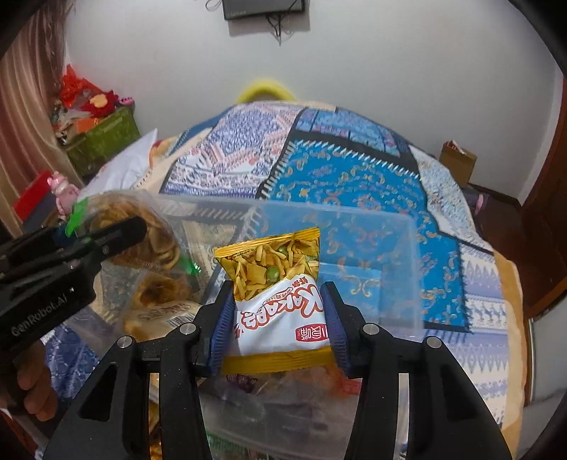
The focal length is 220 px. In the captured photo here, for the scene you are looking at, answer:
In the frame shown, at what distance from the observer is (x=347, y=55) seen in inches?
29.95

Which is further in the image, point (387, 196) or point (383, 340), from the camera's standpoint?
point (387, 196)

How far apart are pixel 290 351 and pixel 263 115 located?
15.53 inches

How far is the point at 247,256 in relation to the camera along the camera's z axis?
123 mm

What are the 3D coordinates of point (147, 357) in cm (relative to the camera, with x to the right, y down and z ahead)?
(-4.8, 4.5, 6.1)

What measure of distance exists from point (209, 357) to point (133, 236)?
0.296ft

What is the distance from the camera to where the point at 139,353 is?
62 mm

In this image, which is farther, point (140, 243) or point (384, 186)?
point (384, 186)

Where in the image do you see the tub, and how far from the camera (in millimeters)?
[354, 219], 158 millimeters

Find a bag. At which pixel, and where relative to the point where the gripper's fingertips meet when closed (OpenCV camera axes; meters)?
[149,244], offset (-0.091, -0.030, 0.006)

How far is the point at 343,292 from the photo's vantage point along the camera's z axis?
18.3 centimetres

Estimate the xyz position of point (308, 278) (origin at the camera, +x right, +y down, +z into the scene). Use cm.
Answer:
(1.7, 2.3, 11.3)

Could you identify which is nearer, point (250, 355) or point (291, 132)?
point (250, 355)

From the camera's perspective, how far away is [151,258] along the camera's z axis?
140mm

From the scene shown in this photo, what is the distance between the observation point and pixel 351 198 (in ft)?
0.790

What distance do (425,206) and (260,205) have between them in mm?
221

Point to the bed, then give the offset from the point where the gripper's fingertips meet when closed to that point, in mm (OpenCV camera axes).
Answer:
[354, 170], offset (111, -130, 164)

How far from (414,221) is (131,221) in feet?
0.881

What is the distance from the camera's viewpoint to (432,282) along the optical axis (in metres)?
0.173

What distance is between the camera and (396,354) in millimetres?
60
